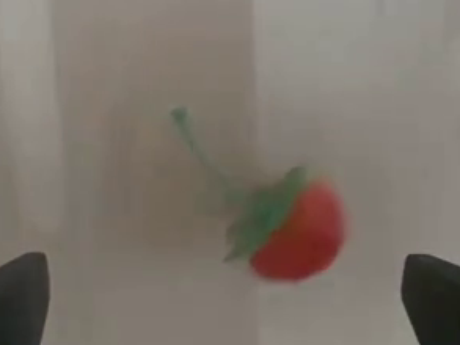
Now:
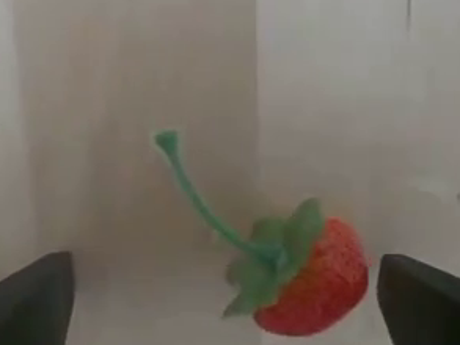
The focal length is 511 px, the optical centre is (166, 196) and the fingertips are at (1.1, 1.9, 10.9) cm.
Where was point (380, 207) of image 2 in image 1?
[361, 177]
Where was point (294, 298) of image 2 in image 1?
[285, 245]
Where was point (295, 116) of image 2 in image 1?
[288, 99]
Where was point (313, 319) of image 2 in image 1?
[299, 266]
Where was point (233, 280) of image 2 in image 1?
[232, 233]
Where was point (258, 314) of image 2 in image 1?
[253, 259]
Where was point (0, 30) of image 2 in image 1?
[41, 37]
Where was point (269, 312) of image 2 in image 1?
[261, 257]
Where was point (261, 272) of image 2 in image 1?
[255, 223]
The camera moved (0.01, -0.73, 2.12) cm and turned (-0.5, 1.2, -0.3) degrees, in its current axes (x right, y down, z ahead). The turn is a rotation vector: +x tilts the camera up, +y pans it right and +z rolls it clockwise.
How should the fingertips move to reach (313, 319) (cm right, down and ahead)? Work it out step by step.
In image 1: (299, 266)
Lens distortion: small
With the camera's turn undone = (299, 266) rotated by (0.5, -1.2, 0.3) degrees = (287, 262)
Parallax in y = 262 - 319 = -57 px
Pixels from centre = 262 - 196 = 66 px
Depth = (focal length * move down - pixels from centre * move ahead) / parallax = (511 * (-0.73) - 66 * 2.12) / (-57) = (-373.03 - 139.92) / (-57) = -512.95 / (-57) = 9.0 cm
Right of the camera = (x - centre x) * depth / focal length = (313 - 166) * 9.0 / 511 = 2.6 cm
Down from the camera = (y - centre y) * depth / focal length = (319 - 196) * 9.0 / 511 = 2.2 cm
From the fingertips = (right, down, depth) - fingertips = (2.6, 2.2, 9.0) - (1.1, 1.9, 10.9) = (1.5, 0.3, -1.9) cm
Between the fingers? yes
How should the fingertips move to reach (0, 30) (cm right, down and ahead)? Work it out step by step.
In image 1: (41, 37)
Lens distortion: small
With the camera's turn undone = (41, 37) rotated by (0.5, -1.2, 0.3) degrees = (30, 31)
Parallax in x = 30 - 0 = 30 px
Pixels from centre = 30 - 166 = -136 px
Depth = (focal length * move right - pixels from centre * move ahead) / parallax = (511 * 0.01 - (-136) * 2.12) / 30 = (5.11 - (-288.32)) / 30 = 293.43 / 30 = 9.8 cm
Right of the camera = (x - centre x) * depth / focal length = (0 - 166) * 9.8 / 511 = -3.2 cm
Down from the camera = (y - centre y) * depth / focal length = (30 - 196) * 9.8 / 511 = -3.2 cm
From the fingertips = (right, down, depth) - fingertips = (-3.2, -3.2, 9.8) - (1.1, 1.9, 10.9) = (-4.3, -5.1, -1.1) cm
Between the fingers? no
